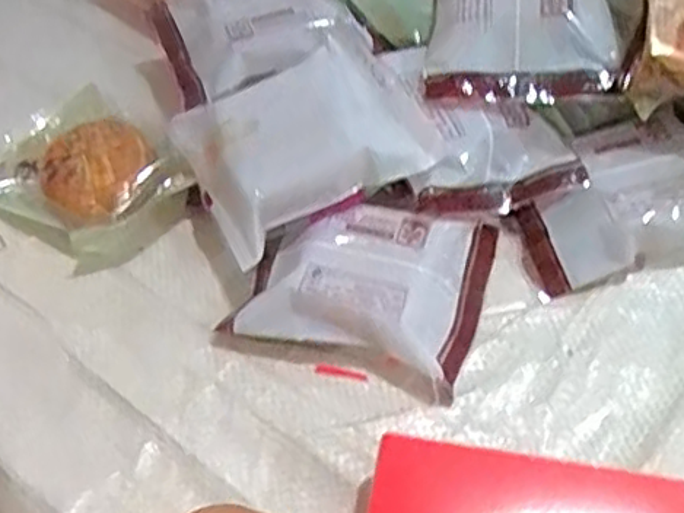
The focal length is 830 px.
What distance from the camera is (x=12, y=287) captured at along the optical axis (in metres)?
0.457

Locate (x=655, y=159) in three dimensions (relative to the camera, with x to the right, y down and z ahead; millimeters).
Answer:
(166, -52, 446)

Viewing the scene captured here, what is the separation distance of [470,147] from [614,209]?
0.263ft

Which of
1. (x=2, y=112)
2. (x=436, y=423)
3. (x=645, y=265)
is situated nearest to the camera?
(x=436, y=423)

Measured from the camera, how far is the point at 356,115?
441mm

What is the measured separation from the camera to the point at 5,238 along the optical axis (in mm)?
484

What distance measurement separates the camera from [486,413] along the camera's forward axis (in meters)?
0.409

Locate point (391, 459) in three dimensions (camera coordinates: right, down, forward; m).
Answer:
(0.021, 0.087, 0.357)

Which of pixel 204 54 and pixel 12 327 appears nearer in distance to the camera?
pixel 12 327

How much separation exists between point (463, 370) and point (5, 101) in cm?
38.2

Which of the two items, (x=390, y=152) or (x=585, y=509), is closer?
(x=585, y=509)

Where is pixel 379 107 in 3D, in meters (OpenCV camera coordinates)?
(0.020, -0.080, 0.446)

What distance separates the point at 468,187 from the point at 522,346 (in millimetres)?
87

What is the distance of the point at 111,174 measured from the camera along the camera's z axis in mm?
477

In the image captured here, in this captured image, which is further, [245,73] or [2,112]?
[2,112]

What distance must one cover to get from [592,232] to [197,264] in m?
0.216

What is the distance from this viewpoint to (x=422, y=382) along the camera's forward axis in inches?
16.36

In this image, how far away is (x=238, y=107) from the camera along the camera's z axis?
1.495 feet

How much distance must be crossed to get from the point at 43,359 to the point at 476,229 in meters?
0.240

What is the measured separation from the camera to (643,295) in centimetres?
44.0

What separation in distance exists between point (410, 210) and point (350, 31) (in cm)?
11.3

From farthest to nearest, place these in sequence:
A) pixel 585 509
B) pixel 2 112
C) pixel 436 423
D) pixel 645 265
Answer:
pixel 2 112, pixel 645 265, pixel 436 423, pixel 585 509

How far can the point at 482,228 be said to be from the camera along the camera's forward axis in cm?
45.7
